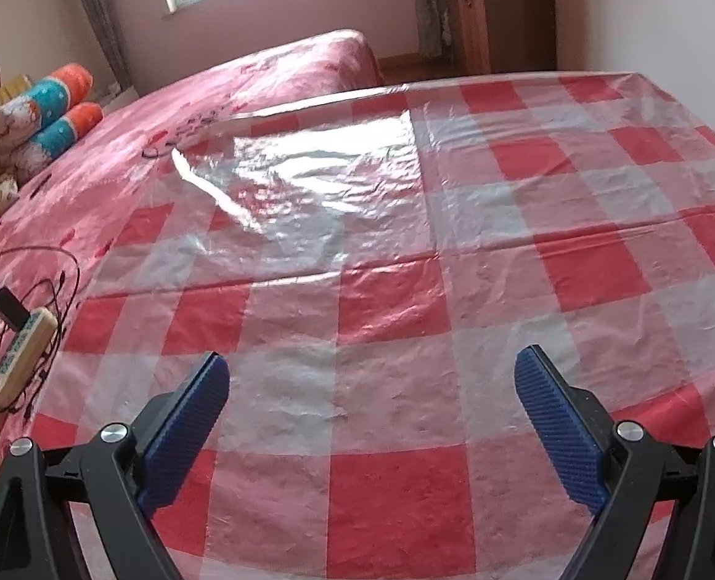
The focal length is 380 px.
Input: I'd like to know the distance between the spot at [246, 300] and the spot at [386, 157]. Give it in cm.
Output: My estimate is 15.7 cm.
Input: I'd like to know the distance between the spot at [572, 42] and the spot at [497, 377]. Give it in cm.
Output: My estimate is 145.0 cm.
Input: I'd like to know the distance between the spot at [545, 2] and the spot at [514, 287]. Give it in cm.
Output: My estimate is 150.5 cm.
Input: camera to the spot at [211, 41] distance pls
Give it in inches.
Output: That's 82.2 in.
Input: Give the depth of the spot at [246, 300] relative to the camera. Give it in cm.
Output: Approximately 22.2 cm.
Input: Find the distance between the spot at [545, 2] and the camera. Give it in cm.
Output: Roughly 100.2 cm from the viewpoint.
